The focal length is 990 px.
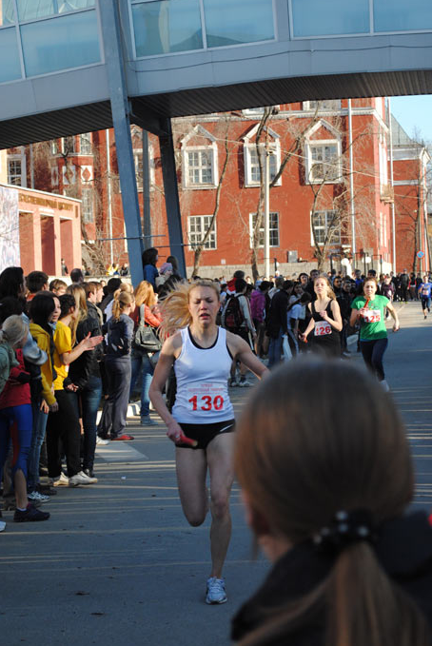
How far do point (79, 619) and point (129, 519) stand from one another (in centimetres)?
263

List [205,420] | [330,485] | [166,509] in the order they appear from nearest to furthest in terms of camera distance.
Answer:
[330,485] → [205,420] → [166,509]

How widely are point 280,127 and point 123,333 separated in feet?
173

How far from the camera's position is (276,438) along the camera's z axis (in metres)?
1.59

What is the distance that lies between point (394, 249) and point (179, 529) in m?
71.2

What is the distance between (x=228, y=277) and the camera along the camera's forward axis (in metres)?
68.3

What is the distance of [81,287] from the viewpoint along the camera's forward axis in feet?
34.1

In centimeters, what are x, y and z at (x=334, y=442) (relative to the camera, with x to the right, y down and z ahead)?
(19, 19, 156)

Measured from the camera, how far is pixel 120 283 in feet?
51.9

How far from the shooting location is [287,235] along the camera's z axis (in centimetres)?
6728

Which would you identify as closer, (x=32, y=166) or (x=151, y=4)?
(x=151, y=4)

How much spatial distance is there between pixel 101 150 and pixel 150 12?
45873 mm

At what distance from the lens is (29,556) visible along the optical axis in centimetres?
738

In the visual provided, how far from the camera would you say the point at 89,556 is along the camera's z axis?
289 inches

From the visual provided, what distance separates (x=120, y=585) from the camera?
6.50 metres

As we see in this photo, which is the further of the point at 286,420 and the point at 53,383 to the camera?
the point at 53,383

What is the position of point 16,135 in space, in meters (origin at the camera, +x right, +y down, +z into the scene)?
(-4.55, -4.28, 22.60)

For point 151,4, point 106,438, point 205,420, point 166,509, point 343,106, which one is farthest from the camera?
point 343,106

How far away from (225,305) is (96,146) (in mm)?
47330

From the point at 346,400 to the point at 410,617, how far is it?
35cm

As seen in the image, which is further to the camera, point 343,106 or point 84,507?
point 343,106

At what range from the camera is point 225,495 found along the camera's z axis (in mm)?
6177

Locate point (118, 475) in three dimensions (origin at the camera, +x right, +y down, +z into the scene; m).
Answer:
(-1.05, 1.63, 10.66)
